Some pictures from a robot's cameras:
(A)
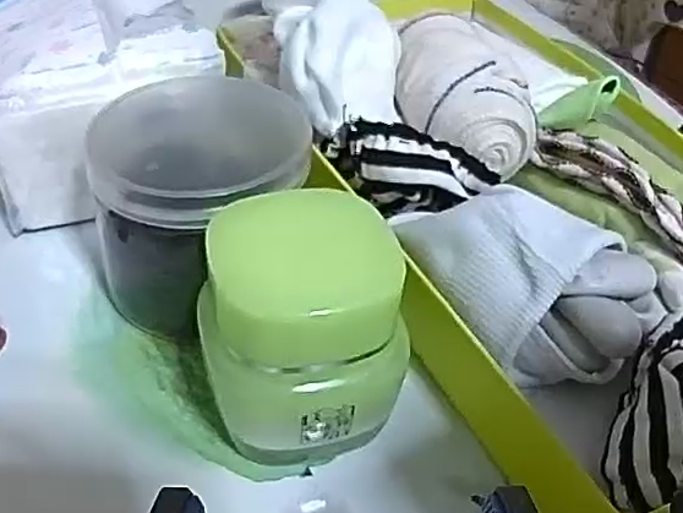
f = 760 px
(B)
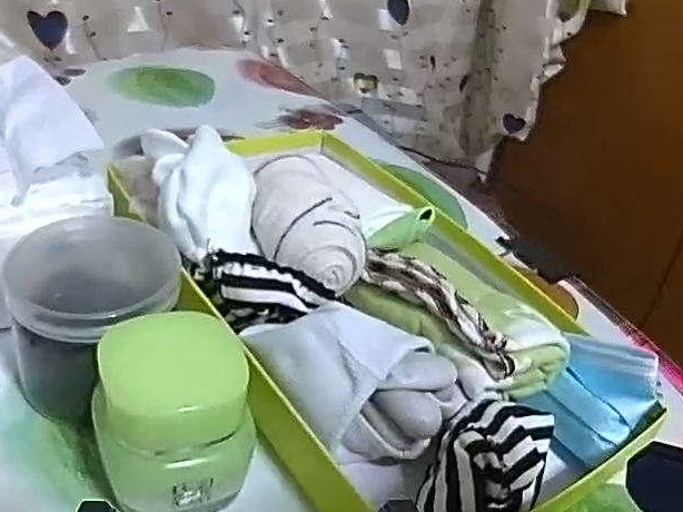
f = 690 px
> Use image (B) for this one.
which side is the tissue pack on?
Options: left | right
left
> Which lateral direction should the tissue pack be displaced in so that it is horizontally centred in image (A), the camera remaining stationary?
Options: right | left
right
